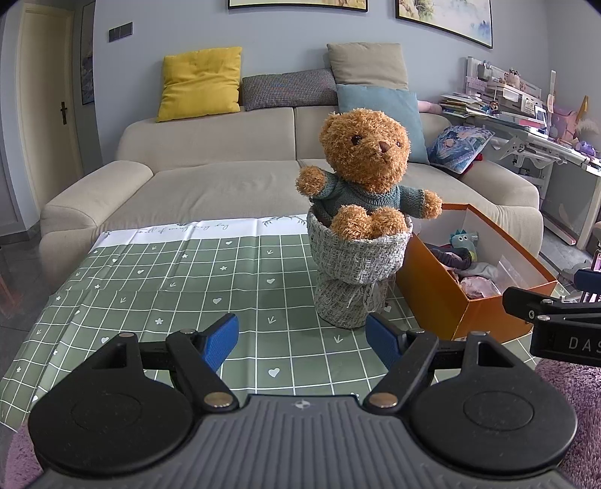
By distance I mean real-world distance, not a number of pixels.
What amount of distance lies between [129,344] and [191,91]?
1438 millimetres

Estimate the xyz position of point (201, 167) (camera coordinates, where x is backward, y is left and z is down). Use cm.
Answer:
(-116.6, 45.5, -38.4)

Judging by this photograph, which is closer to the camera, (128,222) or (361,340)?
(361,340)

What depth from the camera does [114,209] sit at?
85.6cm

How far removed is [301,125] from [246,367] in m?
1.21

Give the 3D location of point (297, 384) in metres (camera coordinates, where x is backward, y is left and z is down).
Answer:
(-0.320, 0.006, 0.163)

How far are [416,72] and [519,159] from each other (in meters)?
0.96

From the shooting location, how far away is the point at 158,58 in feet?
3.71

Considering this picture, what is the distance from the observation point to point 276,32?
1.16m

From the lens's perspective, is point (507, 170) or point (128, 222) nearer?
point (128, 222)

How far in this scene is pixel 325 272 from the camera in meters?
0.36

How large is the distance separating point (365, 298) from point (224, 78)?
1337 mm

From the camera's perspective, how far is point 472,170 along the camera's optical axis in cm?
108.6

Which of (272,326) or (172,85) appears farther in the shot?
(172,85)

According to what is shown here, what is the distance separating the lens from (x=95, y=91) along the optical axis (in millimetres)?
1141

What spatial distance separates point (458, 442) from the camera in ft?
0.13

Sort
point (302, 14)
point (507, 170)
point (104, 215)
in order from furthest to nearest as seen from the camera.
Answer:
point (302, 14), point (507, 170), point (104, 215)

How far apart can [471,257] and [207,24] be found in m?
1.62

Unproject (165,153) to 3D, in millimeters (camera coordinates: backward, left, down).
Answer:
(-1212, 680, -492)

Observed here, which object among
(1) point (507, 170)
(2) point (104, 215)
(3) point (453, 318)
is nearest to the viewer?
(3) point (453, 318)

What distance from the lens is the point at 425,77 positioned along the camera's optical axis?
1355 millimetres

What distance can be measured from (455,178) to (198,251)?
117.8 cm

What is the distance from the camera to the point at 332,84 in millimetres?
1260
